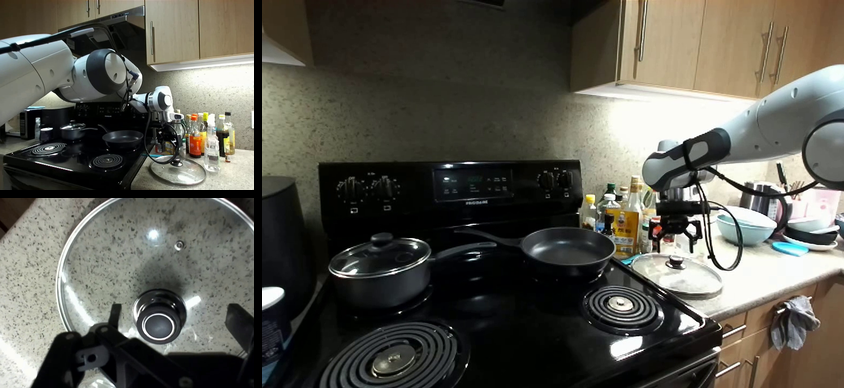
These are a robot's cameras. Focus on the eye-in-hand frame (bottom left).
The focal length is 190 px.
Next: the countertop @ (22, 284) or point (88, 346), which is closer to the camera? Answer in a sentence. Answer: Of the two, the countertop @ (22, 284) and point (88, 346), the one nearest the camera is point (88, 346).
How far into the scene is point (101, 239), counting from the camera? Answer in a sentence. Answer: Seen from the camera, point (101, 239) lies at a depth of 9.1 inches.
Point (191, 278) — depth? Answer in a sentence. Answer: Point (191, 278) is at a depth of 9.0 inches.
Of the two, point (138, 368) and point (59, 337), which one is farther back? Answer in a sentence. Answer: Of the two, point (138, 368) and point (59, 337), the farther is point (59, 337).
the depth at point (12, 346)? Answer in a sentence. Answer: Point (12, 346) appears at a camera distance of 12.5 inches.
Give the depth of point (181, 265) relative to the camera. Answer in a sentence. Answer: The camera sees point (181, 265) at a depth of 8.9 inches.
